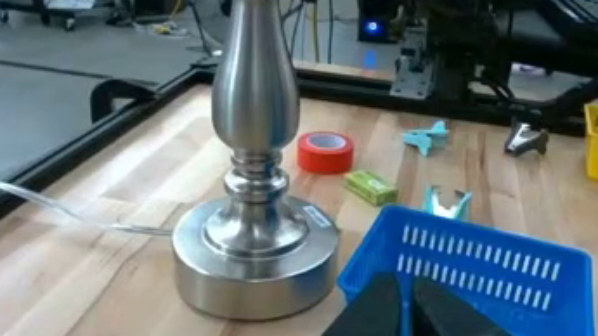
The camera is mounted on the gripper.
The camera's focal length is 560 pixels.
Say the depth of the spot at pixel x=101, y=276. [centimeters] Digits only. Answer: 43
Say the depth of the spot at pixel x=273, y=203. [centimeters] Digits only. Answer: 41
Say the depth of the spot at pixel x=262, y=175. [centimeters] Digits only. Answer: 39
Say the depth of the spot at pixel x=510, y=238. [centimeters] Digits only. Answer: 40
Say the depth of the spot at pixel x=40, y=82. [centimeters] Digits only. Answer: 304
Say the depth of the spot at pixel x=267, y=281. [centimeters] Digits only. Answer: 38
